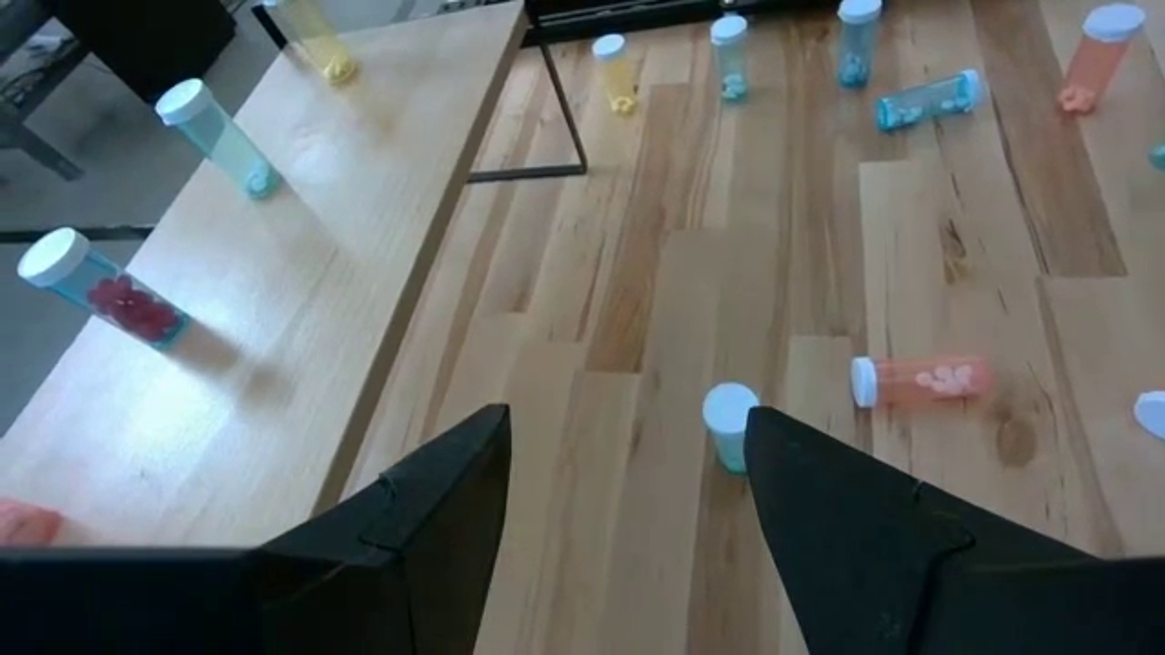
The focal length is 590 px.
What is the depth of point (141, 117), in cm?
277.3
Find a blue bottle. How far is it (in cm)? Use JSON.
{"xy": [949, 97], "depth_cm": 40.7}
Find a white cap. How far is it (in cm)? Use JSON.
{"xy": [55, 255], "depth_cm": 24.1}
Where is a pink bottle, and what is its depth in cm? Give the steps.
Position in the image: (887, 381)
Endpoints: (852, 382), (991, 382)
Span in pixels = 991 − 852 = 139 px
Actual span ≈ 6.9 cm
Distance from the camera = focal length × actual span ÷ span in pixels = 590 × 6.9 ÷ 139 = 29.3 cm
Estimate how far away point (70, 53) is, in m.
2.75
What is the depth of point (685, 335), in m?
0.38
